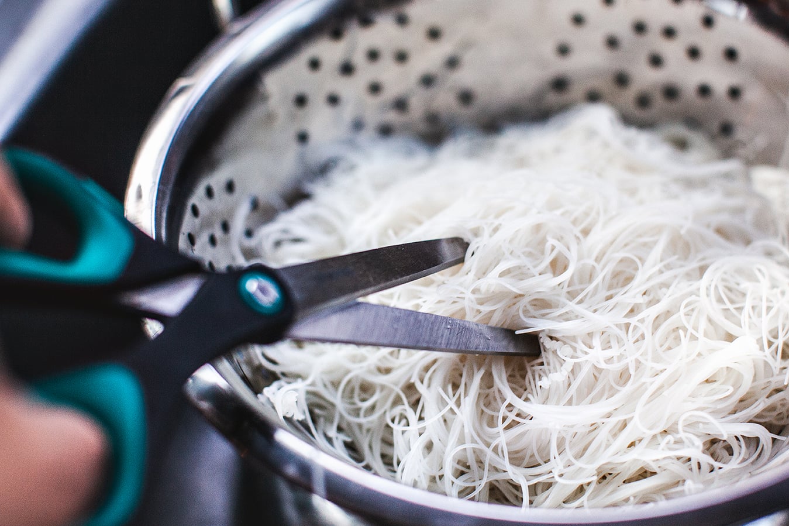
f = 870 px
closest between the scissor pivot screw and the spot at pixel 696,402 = The scissor pivot screw.
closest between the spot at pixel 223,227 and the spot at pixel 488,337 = The spot at pixel 488,337.
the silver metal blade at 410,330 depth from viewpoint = 263mm.
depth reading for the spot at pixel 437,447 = 294mm.
